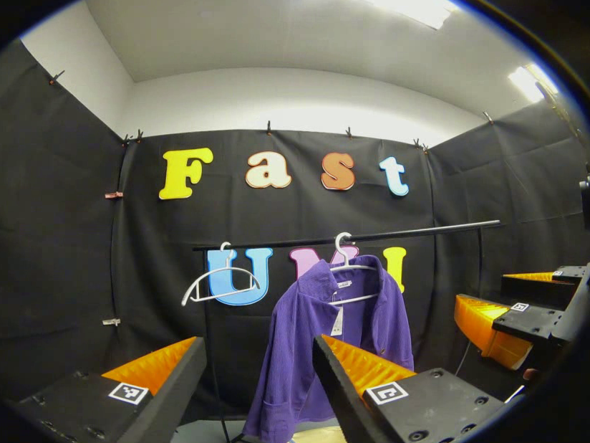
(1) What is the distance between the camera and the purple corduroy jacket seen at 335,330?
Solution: 544 mm.
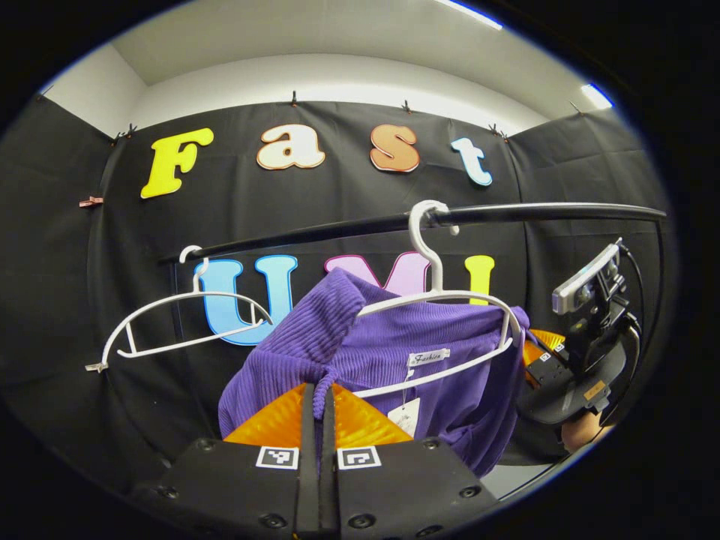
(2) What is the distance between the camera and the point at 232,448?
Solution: 53 mm.
